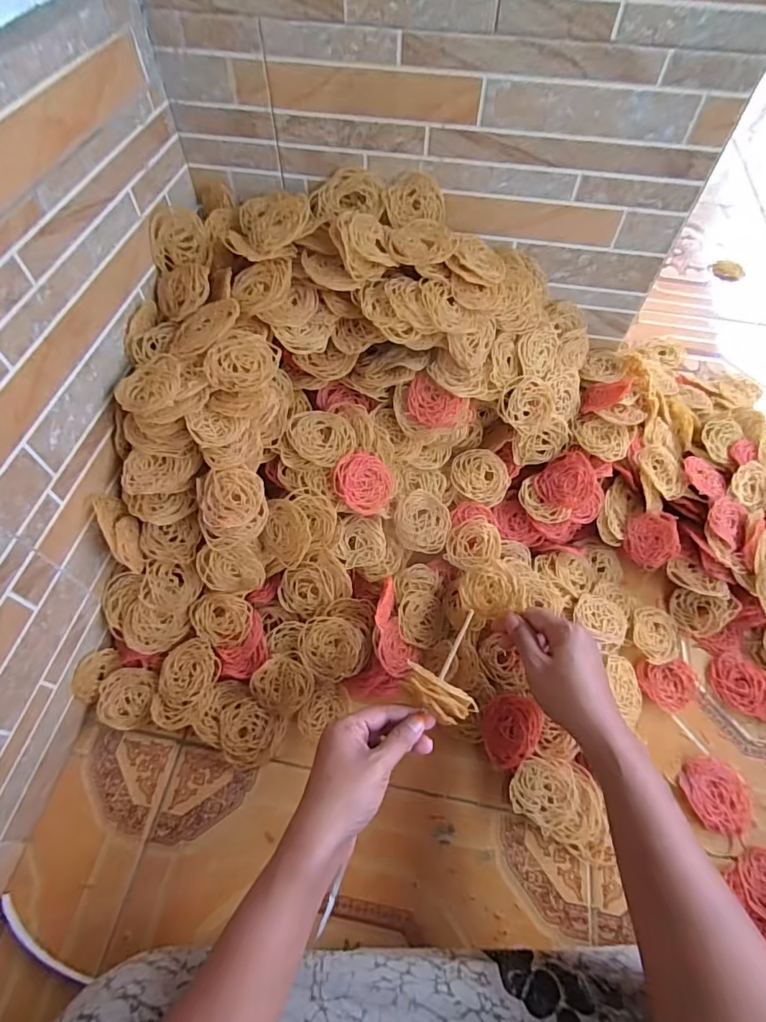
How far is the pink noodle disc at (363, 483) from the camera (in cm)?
48.9
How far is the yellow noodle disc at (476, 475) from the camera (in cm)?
54.1
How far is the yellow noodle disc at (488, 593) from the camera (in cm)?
46.3
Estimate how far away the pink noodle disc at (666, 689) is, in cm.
50.8
